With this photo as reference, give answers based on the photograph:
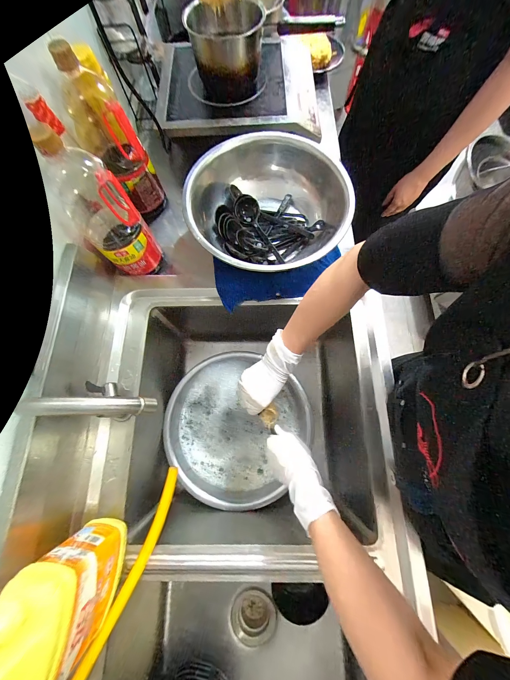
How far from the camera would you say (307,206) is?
60.3cm

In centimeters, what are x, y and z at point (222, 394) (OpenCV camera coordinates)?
(-9.2, 15.3, 68.0)

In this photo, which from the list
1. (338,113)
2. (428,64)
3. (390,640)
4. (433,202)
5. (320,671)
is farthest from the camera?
(338,113)

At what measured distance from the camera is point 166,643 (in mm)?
580

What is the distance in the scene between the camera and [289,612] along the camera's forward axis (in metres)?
0.573

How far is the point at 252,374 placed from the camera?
0.454 meters

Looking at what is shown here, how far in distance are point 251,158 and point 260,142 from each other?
0.120ft

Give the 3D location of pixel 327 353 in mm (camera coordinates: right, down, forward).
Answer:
(234, 42, 774)

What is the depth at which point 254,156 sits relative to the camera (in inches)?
23.11

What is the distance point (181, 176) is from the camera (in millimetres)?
786

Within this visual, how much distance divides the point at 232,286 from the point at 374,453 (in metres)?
0.485

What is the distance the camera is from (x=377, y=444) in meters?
0.527

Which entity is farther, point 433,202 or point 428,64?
point 433,202

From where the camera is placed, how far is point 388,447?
455 mm

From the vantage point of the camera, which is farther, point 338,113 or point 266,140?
point 338,113

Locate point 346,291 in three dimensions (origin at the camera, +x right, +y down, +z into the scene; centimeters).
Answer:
(13.7, -7.3, 36.1)

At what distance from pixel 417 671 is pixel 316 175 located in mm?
800

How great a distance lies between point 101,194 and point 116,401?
36.4cm

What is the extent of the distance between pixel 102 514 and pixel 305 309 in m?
0.503

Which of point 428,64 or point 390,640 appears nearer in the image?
point 390,640

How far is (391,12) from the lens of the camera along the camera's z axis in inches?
19.12

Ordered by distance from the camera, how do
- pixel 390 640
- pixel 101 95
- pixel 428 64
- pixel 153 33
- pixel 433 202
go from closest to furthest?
1. pixel 390 640
2. pixel 101 95
3. pixel 428 64
4. pixel 153 33
5. pixel 433 202

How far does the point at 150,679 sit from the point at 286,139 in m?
1.231
